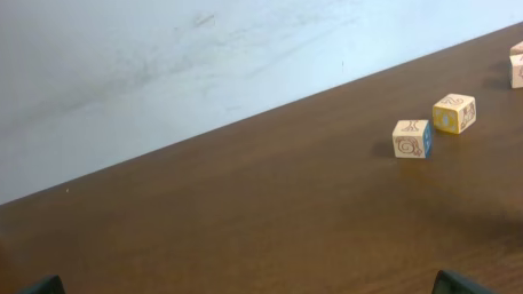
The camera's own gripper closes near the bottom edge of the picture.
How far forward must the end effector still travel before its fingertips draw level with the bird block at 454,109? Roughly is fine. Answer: 30 centimetres
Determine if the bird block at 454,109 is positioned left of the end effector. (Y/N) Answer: N
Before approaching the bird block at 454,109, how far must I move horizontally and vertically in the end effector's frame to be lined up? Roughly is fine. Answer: 21 centimetres to the right, 5 centimetres down
